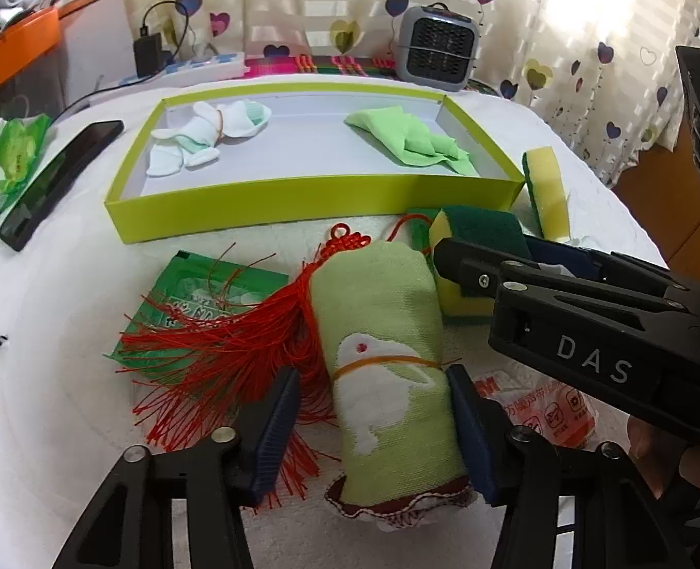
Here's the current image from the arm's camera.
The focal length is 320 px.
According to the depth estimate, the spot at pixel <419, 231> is 7.3 inches from the camera.
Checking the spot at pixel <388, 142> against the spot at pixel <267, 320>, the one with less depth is the spot at pixel <267, 320>.
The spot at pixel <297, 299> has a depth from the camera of 5.7 inches.
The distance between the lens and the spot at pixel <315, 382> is 5.1 inches.
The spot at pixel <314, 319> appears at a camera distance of 5.2 inches.
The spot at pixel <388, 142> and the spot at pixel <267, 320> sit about 6.6 inches from each other.
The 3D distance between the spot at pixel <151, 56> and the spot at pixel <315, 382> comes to 19.7 inches.
